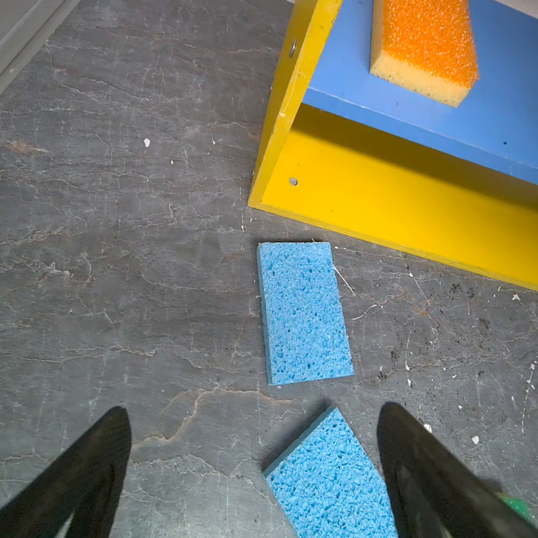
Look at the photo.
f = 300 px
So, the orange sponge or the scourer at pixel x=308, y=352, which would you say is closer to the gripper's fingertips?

The scourer.

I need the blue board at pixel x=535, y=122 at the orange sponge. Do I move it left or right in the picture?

Left.

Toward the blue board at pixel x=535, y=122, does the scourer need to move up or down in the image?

Up.

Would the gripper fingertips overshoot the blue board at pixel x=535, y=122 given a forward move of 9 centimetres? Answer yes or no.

No.

